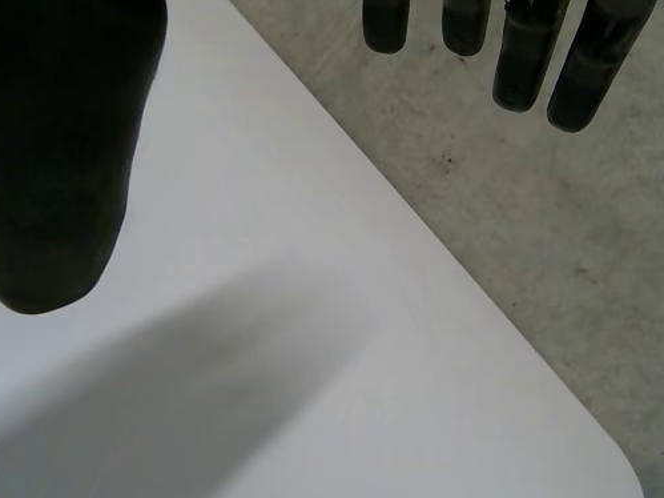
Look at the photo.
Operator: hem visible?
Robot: no
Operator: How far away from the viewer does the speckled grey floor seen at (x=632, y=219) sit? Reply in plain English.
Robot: Its depth is about 556mm.
